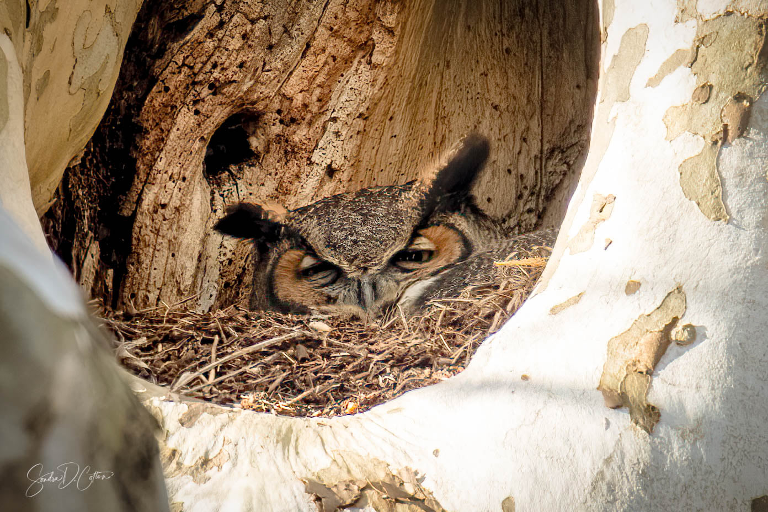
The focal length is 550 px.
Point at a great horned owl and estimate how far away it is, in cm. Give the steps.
Location: (378, 243)
Endpoints: (256, 266), (552, 231)
Apparent size = sqrt((552 - 256)^2 + (266 - 231)^2) = 298 px
Physical size ≈ 24.0 cm
Distance from the camera = focal length * physical size / apparent size = 550 * 24.0 / 298 = 44.3 cm
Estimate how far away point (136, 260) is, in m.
0.364
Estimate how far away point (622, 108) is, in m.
0.176
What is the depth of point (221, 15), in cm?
34.8
